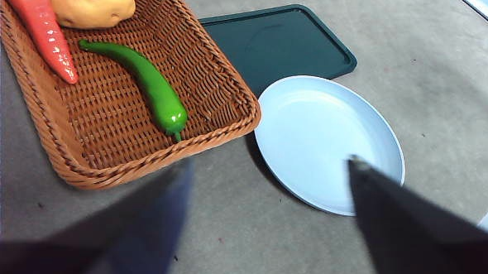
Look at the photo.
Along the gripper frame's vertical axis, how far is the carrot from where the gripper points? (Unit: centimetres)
1.4 up
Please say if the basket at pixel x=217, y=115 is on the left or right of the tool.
left
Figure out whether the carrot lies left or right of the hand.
left
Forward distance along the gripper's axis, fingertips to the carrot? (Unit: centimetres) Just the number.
26.3
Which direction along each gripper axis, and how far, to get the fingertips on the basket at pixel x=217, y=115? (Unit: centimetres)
6.0 left, 9.8 down and 26.5 forward
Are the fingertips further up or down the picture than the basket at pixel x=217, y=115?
down
